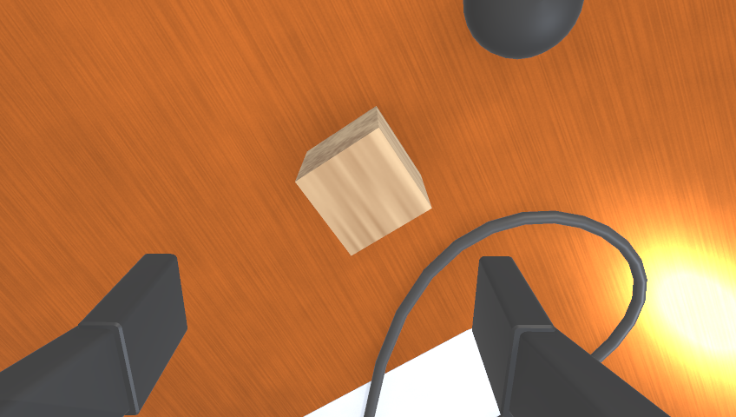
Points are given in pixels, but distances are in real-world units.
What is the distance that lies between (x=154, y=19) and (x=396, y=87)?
11.5cm

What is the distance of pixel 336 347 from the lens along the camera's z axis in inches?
11.48

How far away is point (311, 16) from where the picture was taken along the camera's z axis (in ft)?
0.722

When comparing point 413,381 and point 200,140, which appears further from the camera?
point 413,381

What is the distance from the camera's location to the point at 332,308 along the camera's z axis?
28.1cm

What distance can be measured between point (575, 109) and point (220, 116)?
174 millimetres

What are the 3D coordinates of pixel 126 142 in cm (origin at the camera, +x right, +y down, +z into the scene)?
(-12.1, -3.3, 24.2)

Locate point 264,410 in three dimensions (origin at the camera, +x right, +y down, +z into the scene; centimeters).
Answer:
(-6.7, 13.0, 31.0)

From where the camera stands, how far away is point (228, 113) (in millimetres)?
237

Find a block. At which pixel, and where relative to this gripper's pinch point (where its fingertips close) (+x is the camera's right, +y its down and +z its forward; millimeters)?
[363,182], offset (9, -36, 65)

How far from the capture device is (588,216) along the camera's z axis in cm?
25.9

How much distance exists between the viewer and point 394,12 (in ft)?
0.721

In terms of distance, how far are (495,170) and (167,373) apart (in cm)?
23.1

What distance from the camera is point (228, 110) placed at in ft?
0.776

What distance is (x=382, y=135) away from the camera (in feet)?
0.639

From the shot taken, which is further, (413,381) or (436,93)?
(413,381)

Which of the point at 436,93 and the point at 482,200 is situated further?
the point at 482,200

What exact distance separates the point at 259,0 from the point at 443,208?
13.5cm
